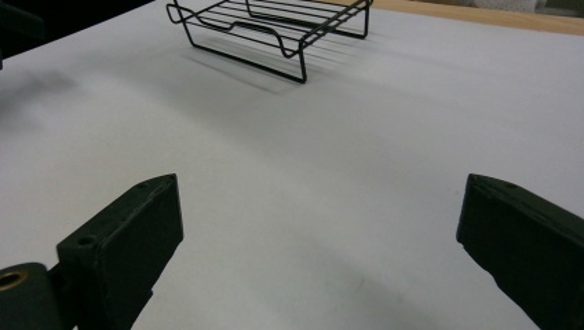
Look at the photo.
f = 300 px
Between point (47, 216) and point (581, 216), the one lying at greater depth is point (47, 216).
Checking point (379, 139) against point (39, 103), the farther from the camera turns out to be point (39, 103).
Between point (280, 106) and point (506, 162), the one that lies farther from the camera is point (280, 106).
The picture puts point (423, 33) at a depth of thirty-three centimetres.
In the real scene, point (47, 216) and point (423, 33) are separated by thirty-nine centimetres, point to point.
Point (280, 106) lies at a distance from point (581, 216) of about twenty-one centimetres.
